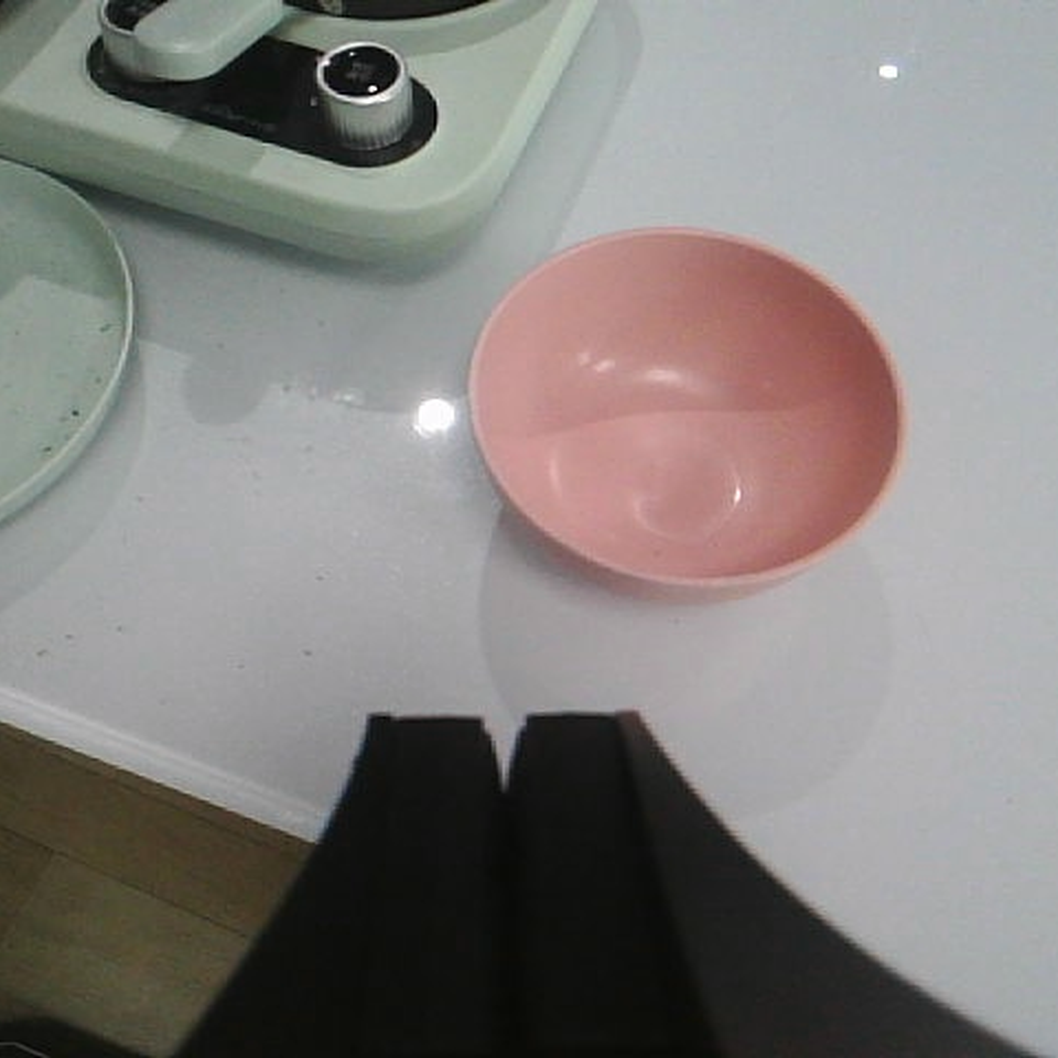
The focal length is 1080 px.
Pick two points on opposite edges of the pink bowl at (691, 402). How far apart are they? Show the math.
True span ≈ 13.1 cm
Edges: (470, 381), (900, 435)
Span in the image = √((900 - 470)² + (435 - 381)²) = 433 px
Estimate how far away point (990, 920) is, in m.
0.315
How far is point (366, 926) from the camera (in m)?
0.079
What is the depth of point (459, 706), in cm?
34.6
